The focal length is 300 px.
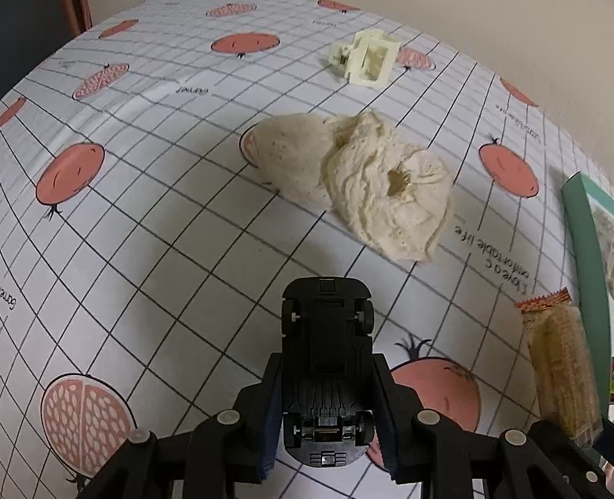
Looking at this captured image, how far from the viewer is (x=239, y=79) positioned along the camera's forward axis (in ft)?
0.720

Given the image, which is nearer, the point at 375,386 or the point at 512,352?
the point at 375,386

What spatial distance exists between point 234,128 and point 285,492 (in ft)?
0.708

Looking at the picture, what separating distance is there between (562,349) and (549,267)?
0.101 meters

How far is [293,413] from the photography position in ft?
0.306

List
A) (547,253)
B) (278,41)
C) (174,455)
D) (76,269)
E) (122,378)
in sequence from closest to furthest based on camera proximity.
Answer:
(174,455)
(122,378)
(76,269)
(547,253)
(278,41)

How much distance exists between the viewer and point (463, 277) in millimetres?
156

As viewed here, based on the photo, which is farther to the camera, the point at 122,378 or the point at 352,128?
the point at 352,128

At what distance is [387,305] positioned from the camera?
14.5 centimetres

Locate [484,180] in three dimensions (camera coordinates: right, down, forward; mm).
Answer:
(134, -57, 195)

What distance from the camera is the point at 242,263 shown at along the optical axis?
0.484ft

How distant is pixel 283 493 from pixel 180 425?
5.7 cm

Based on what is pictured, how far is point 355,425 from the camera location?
0.091 metres

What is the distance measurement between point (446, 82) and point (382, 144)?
0.703ft

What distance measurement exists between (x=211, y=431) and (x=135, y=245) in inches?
4.70

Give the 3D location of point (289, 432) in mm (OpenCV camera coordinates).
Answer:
(-7, 65, 92)

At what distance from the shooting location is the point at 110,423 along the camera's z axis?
10.5cm

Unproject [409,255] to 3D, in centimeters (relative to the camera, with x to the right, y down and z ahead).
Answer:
(5.2, 0.2, 14.6)

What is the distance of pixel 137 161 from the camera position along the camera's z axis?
0.569 ft

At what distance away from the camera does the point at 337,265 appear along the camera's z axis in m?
0.152

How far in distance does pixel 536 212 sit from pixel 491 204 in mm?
54

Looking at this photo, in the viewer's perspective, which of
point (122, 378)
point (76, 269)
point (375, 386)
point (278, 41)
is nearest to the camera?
point (375, 386)

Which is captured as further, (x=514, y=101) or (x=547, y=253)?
(x=514, y=101)
